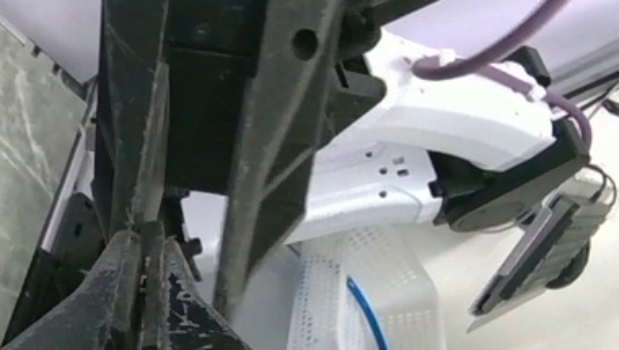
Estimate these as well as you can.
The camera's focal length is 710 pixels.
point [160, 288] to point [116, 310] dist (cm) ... 1.2
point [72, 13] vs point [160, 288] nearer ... point [160, 288]
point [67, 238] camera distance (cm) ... 63.1
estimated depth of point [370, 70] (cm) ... 39.2
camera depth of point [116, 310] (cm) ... 9.7
